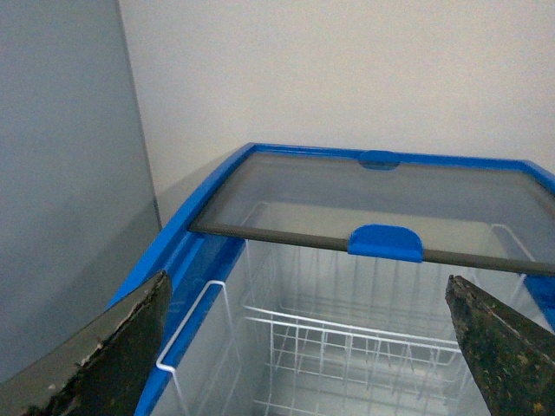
[request] How far away does the spot at column 185, row 388 sit from the point where this was shot?
[reply] 36.8cm
[request] Depth estimate for the spot at column 76, row 364, please.
[reply] 6.3cm
[request] The spot at column 189, row 393 vs the spot at column 511, row 321: is the first one farther from the camera?
[reply] yes
[request] If I'm looking through this camera, how far away is the spot at column 149, row 351?
[reply] 8.7cm
